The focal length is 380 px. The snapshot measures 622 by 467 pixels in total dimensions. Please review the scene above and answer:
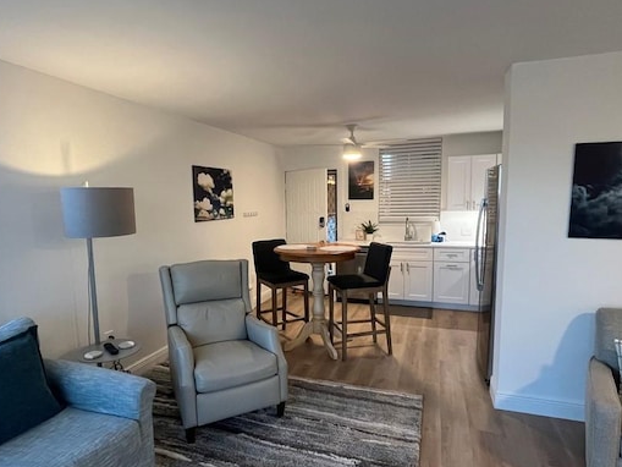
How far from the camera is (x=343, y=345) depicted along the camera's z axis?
3.52 meters

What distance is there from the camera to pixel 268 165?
5.68 metres

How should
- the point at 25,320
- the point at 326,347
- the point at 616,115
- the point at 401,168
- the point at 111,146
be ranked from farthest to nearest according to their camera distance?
the point at 401,168, the point at 326,347, the point at 111,146, the point at 616,115, the point at 25,320

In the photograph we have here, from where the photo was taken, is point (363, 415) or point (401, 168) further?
point (401, 168)

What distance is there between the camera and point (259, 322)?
2.81 metres

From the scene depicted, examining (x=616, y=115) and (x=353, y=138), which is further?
(x=353, y=138)

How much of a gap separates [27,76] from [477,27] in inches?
103

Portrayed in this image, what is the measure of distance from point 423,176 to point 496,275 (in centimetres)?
296

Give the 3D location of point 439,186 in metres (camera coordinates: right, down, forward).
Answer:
(1.80, -0.66, 5.49)

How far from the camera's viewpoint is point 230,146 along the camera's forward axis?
183 inches

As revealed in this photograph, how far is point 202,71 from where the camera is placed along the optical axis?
8.00 ft

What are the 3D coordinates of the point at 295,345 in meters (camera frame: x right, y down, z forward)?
(-0.16, 1.12, 3.76)

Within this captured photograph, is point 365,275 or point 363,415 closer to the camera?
point 363,415

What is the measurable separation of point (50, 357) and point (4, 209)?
1.02m

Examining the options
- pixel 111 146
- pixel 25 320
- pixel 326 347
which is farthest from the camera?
pixel 326 347

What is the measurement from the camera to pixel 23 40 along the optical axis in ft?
6.32

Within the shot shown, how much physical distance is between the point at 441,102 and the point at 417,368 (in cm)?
234

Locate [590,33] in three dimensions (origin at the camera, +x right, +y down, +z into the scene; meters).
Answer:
(1.44, -1.03, 2.06)

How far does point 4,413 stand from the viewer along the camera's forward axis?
1557 mm

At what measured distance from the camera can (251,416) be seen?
8.65 feet

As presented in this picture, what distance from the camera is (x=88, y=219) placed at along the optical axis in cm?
226

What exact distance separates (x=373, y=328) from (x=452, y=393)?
3.56ft

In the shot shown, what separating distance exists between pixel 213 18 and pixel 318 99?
1.54 meters
